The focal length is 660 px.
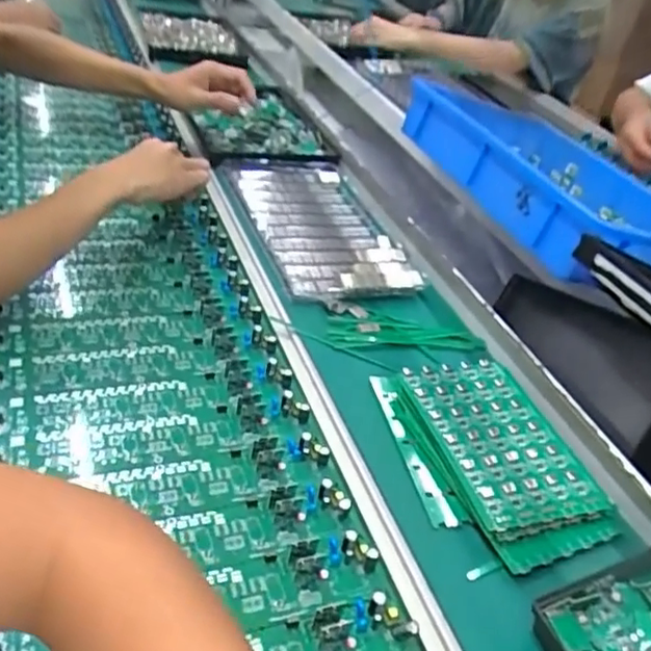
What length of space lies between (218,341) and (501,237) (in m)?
0.378

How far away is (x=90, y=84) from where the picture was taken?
0.986 meters

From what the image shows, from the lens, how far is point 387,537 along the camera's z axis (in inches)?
18.70

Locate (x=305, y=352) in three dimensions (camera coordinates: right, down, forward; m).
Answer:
(-0.019, 0.025, 0.631)

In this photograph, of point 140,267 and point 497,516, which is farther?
point 140,267

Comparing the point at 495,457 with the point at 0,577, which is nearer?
the point at 0,577

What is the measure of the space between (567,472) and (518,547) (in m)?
0.085

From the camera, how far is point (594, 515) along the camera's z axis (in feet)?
1.648

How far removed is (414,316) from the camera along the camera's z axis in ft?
2.281

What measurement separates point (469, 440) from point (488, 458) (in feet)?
0.068

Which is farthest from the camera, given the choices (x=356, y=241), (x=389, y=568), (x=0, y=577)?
(x=356, y=241)

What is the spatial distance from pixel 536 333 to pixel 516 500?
0.296 metres

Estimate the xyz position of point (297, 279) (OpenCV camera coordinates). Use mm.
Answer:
(-30, -50, 713)

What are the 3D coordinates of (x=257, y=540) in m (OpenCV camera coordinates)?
(-0.048, 0.151, 0.463)

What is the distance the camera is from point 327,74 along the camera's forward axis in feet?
4.942

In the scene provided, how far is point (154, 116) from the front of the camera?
1064 millimetres

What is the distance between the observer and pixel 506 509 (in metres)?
0.482

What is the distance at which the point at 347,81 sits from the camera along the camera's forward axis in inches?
55.91

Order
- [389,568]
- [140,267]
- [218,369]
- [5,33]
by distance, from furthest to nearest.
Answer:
[5,33] → [140,267] → [218,369] → [389,568]

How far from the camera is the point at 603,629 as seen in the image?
0.411m

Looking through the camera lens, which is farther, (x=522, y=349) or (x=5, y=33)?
(x=5, y=33)

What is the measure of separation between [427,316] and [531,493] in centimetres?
24.6

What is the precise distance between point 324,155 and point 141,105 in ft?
1.034
